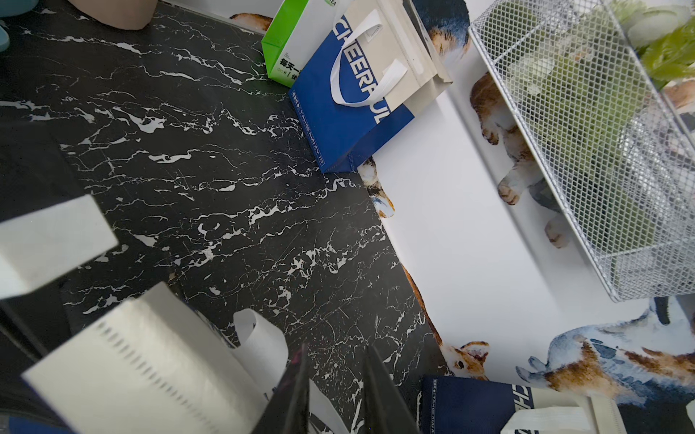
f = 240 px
how far past the spot at pixel (552,97) is the spot at pixel (225,71), depth-wise
I need it in cm. A rough figure will do. 16
Camera-to-spot at pixel (294,88) range? I need it in cm. A rough figure will do. 53
Find the distance between the spot at pixel (286,32) and the camera. I need it in cm. A rough figure will do. 47
Can you tell how far the spot at pixel (622,26) is from the camera? I need it in cm. A rough figure will do. 25
